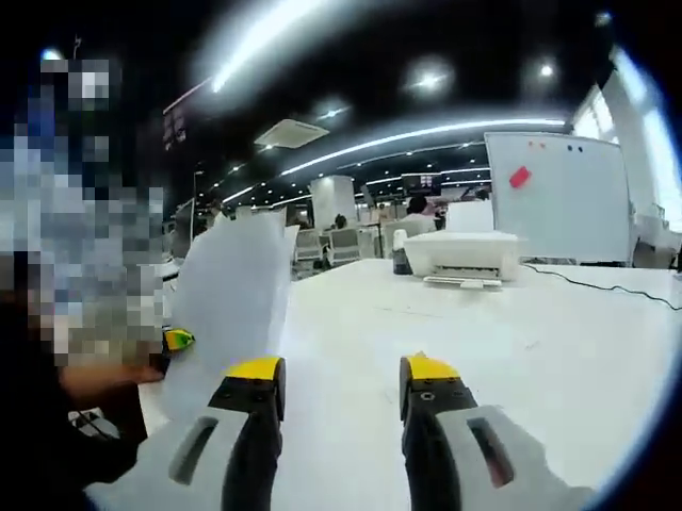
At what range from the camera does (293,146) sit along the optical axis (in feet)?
11.871

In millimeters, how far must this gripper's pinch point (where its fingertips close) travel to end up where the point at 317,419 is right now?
178

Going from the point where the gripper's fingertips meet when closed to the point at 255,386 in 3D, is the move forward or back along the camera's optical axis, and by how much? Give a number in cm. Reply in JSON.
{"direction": "back", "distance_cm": 5.2}

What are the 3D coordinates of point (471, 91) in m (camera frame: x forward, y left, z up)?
(2.167, -1.900, 2.460)

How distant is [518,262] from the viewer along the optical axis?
0.567 m

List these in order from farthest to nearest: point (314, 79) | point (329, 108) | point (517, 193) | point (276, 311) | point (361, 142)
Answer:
point (361, 142), point (329, 108), point (314, 79), point (517, 193), point (276, 311)

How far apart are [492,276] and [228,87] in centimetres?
305.3

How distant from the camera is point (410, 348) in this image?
364 millimetres

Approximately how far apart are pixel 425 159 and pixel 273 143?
3.835 metres

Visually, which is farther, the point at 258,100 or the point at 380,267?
the point at 258,100

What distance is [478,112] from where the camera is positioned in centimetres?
270.6

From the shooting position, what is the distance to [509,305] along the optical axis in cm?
43.9

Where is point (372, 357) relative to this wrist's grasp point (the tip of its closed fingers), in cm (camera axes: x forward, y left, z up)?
(22.9, -4.1, -11.4)

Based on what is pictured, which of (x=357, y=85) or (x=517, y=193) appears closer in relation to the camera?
(x=517, y=193)

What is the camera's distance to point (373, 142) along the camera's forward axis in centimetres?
411.7

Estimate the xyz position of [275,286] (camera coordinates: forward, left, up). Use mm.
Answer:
(226, 69, -29)

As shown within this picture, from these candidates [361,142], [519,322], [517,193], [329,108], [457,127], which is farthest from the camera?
[361,142]

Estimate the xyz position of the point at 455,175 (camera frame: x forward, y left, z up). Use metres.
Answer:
(4.948, -2.922, 2.151)

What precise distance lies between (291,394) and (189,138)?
0.892 m

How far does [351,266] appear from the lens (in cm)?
112.5

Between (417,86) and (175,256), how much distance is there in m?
3.304

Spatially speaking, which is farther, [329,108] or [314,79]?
[329,108]

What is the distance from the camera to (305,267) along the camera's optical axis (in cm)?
400.8

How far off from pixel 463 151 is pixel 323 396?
6.077 meters

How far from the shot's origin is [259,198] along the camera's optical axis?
17.672 feet

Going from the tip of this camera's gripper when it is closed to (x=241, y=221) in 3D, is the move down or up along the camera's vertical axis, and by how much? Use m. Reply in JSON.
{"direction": "up", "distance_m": 0.104}

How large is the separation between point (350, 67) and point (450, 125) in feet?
7.319
